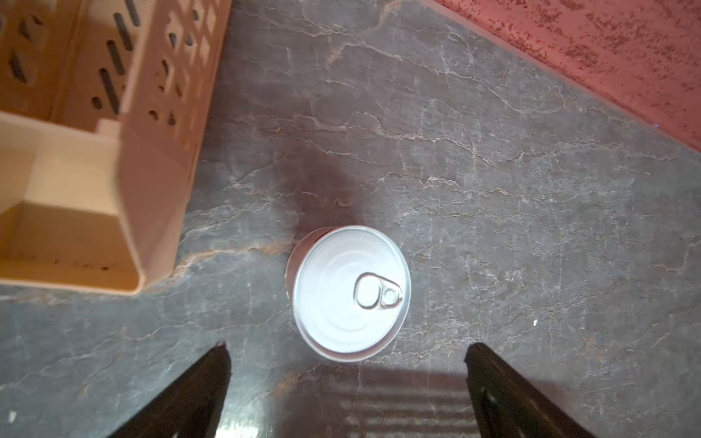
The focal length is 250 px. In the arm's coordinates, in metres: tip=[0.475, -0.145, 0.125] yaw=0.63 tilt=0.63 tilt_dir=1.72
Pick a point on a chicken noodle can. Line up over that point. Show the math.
Chicken noodle can: at (347, 272)
Where the gripper would land: (320, 317)
Offset right in the image ≈ 0.016 m
Offset up in the image ≈ 0.023 m
Image right, in the arm's axes = (cos(yaw), sin(yaw)) = (cos(0.63), sin(0.63)) = (0.808, 0.589)
Image up, in the arm's axes = (-sin(yaw), cos(yaw)) = (-0.589, 0.808)
Move = offset right * image right + offset up * image up = 0.016 * (0.808, 0.589) + 0.023 * (-0.589, 0.808) = (-0.001, 0.028) m
Goal = tip + move = (0.475, -0.145) + (-0.001, 0.028) = (0.474, -0.117) m
Length of the move = sqrt((-0.001)^2 + 0.028^2) = 0.028 m
Lined up to begin with (within 0.02 m)? 0.028 >= 0.02, so no
